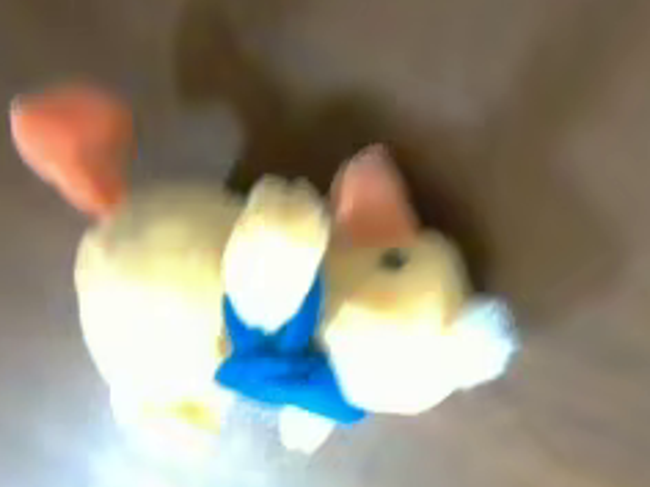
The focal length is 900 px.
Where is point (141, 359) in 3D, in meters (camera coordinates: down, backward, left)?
(0.032, -0.253, 0.048)

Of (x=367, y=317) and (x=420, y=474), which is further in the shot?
(x=420, y=474)

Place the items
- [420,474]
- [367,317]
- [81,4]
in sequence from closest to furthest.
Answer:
[367,317]
[420,474]
[81,4]

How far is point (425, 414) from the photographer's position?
0.285 meters

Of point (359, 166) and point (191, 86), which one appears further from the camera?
point (191, 86)

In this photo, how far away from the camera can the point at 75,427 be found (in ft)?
1.236

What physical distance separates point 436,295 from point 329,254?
3.1 centimetres

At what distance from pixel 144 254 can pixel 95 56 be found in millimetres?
100

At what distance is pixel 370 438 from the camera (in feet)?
0.981

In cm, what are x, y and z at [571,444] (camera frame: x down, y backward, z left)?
(6.1, -25.9, -7.4)

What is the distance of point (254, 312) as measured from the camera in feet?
0.752

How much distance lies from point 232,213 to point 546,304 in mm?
91

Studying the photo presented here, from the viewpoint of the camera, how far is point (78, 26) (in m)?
0.321

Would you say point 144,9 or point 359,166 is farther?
point 144,9

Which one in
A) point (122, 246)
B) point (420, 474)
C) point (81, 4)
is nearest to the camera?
point (122, 246)

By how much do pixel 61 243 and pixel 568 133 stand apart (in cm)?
20.0

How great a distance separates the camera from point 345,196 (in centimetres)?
25.1

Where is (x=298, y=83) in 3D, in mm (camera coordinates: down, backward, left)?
(-48, -280, 7)

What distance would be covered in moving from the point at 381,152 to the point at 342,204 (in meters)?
0.020

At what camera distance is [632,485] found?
25.2 centimetres

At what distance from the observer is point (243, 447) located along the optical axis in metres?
0.331

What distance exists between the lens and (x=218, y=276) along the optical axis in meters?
0.245

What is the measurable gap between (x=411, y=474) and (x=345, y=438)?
2.6cm
